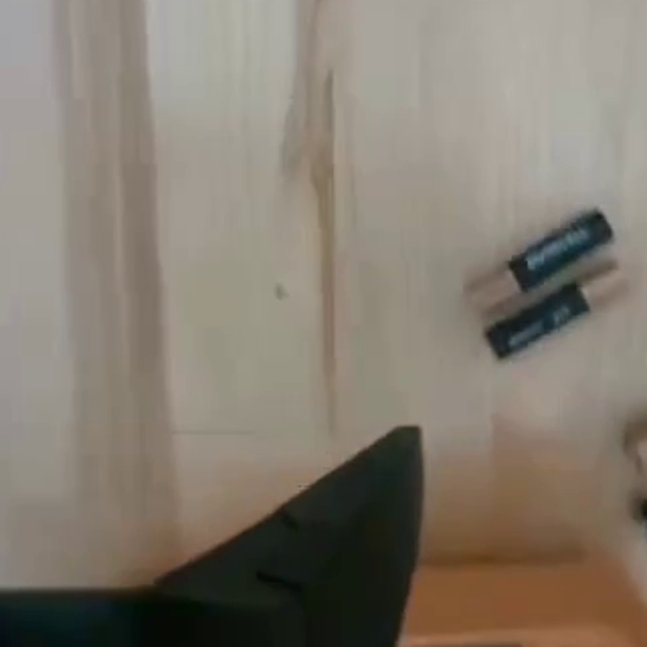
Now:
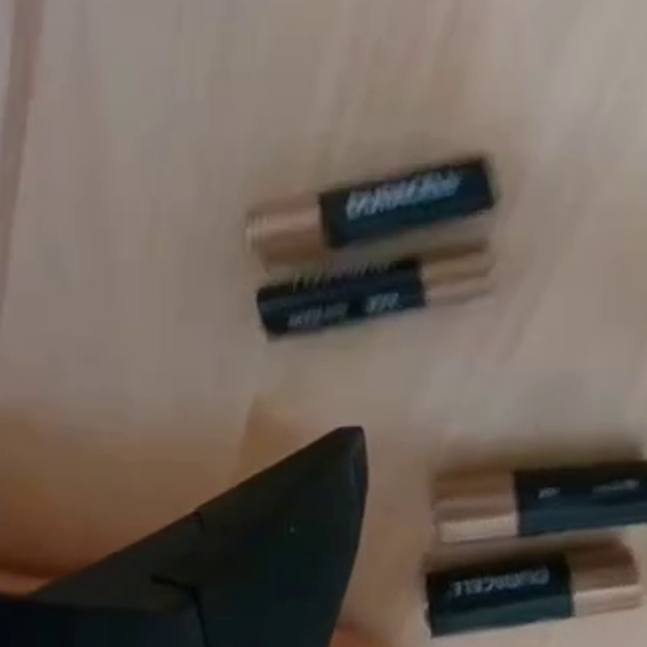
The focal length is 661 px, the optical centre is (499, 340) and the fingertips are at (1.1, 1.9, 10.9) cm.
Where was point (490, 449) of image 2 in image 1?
out of view
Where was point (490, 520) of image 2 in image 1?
out of view
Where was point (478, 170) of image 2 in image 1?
[597, 219]
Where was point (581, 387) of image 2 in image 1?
out of view
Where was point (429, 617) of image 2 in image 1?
out of view
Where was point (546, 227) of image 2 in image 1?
out of view
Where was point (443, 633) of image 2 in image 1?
out of view
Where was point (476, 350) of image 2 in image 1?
[628, 331]
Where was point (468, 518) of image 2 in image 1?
out of view
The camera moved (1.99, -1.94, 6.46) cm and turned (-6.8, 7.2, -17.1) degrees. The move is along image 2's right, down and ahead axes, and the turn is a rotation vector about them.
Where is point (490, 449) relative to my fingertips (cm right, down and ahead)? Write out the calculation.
Same point in image 1: out of view, so can't triangulate
Depth ≈ 13.9 cm
Right of the camera = (x − centre x) × depth ÷ focal length = (490 − 499) × 13.9 ÷ 661 = -0.2 cm
Down from the camera = (y − centre y) × depth ÷ focal length = (449 − 340) × 13.9 ÷ 661 = 2.3 cm
From the fingertips = (right, down, depth) − fingertips = (-0.2, 2.3, 13.9) − (1.1, 1.9, 10.9) = (-1.3, 0.4, 3.0) cm
Between the fingers? no
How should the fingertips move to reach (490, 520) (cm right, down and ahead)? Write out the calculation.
Same point in image 1: out of view, so can't triangulate
Depth ≈ 13.5 cm
Right of the camera = (x − centre x) × depth ÷ focal length = (490 − 499) × 13.5 ÷ 661 = -0.2 cm
Down from the camera = (y − centre y) × depth ÷ focal length = (520 − 340) × 13.5 ÷ 661 = 3.7 cm
From the fingertips = (right, down, depth) − fingertips = (-0.2, 3.7, 13.5) − (1.1, 1.9, 10.9) = (-1.3, 1.8, 2.6) cm
Between the fingers? no
